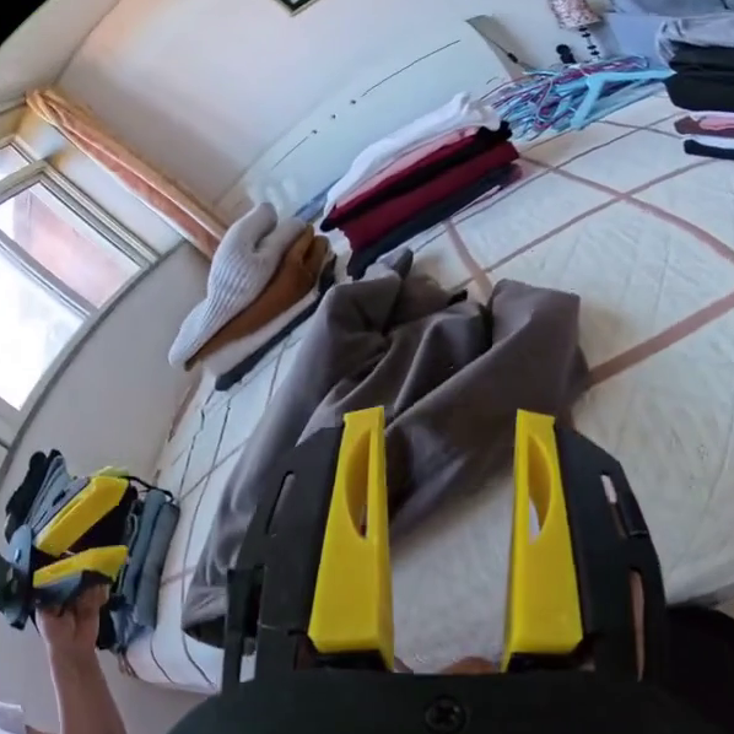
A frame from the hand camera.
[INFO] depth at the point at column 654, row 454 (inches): 5
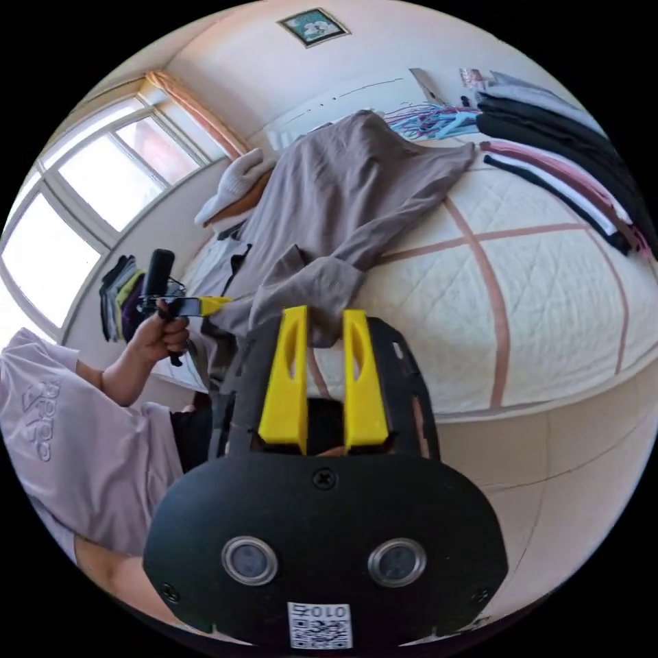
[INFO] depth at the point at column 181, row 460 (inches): 10
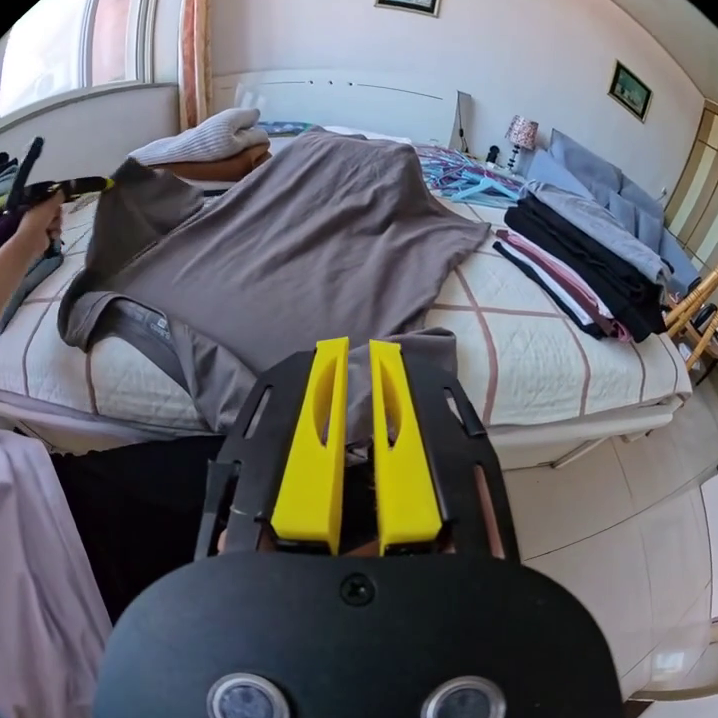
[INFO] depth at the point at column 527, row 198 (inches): 18
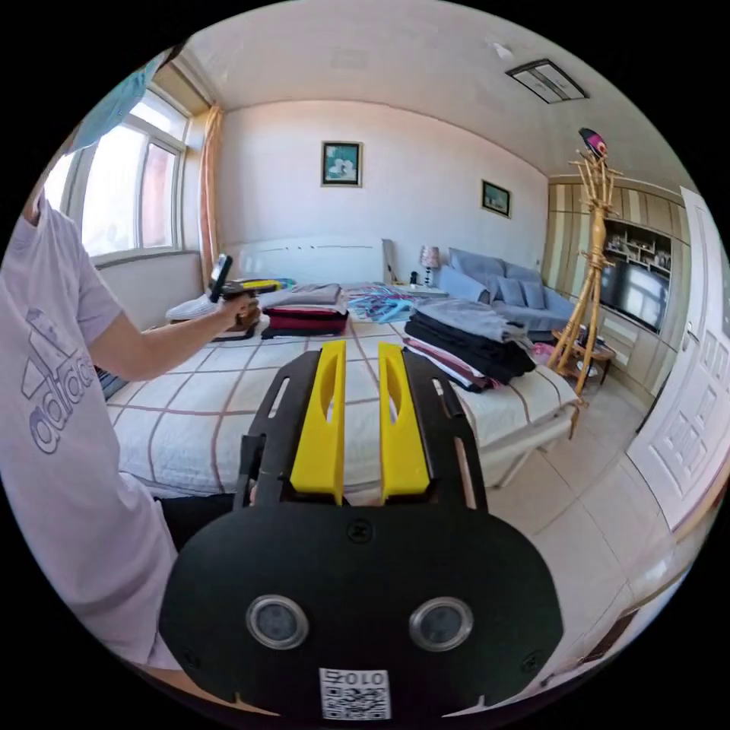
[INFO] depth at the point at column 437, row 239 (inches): 87
